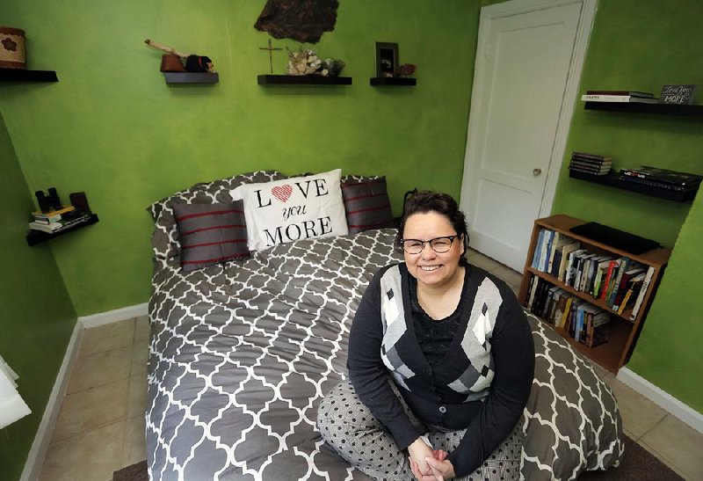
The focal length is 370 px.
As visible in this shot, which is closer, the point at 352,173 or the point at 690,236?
the point at 690,236

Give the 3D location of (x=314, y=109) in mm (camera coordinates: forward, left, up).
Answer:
(2535, 259, 909)

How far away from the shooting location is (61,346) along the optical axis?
201cm

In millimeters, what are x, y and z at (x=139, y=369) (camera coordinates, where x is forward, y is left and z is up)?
(2020, 1173, -714)

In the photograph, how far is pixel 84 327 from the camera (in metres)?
2.34

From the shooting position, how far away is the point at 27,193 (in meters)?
1.99

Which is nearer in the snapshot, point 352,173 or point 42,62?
point 42,62

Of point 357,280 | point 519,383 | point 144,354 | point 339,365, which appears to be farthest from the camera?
point 144,354

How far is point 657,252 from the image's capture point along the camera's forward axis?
73.1 inches

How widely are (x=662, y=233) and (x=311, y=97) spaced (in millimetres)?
2238

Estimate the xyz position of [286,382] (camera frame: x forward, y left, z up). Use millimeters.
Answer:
(1278, 226, -498)

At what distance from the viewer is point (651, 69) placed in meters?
1.94

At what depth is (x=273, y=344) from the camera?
146 centimetres

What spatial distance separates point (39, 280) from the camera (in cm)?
193

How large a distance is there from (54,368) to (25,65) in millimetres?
1535

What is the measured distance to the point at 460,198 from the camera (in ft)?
11.2

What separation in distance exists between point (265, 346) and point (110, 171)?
1527 millimetres

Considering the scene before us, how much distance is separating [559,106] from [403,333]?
86.0 inches

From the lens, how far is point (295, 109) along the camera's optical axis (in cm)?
248

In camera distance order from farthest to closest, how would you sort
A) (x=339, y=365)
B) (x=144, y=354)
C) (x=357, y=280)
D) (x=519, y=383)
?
(x=144, y=354) → (x=357, y=280) → (x=339, y=365) → (x=519, y=383)

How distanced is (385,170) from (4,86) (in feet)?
7.58

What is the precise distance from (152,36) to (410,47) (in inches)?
67.4
